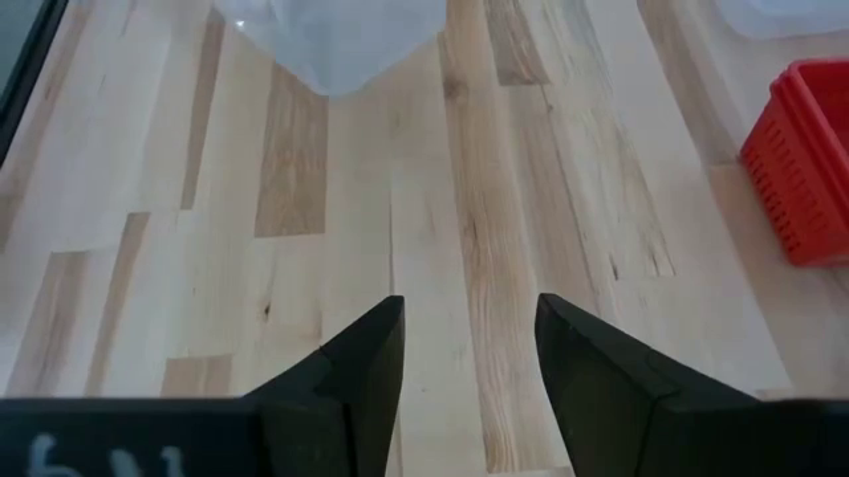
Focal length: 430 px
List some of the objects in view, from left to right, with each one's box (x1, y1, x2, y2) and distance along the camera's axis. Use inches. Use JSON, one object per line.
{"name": "white plastic bag", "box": [215, 0, 446, 95], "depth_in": 14.0}
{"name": "red plastic basket", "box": [742, 58, 849, 266], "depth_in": 9.7}

